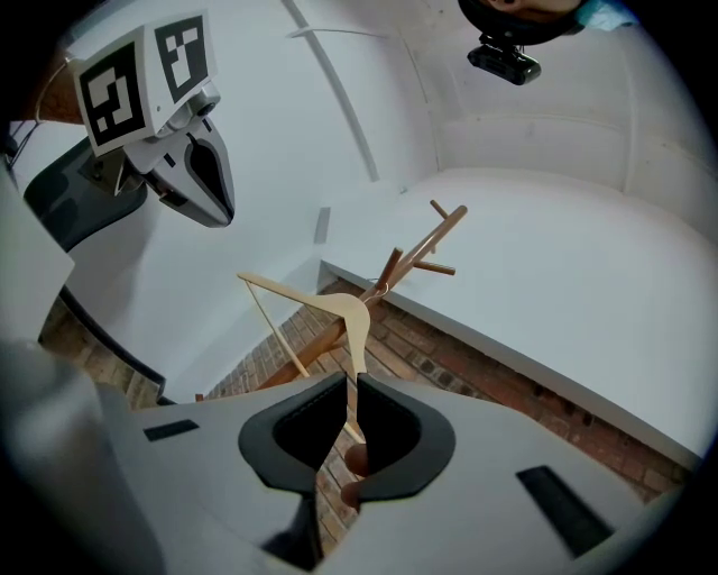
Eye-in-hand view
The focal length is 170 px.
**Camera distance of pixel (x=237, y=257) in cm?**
about 76.2 centimeters

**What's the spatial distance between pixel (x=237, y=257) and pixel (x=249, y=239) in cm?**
about 11.4 centimeters

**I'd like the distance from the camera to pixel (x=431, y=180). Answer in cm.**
about 129.4 centimeters

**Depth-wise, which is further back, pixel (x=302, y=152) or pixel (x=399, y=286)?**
pixel (x=302, y=152)

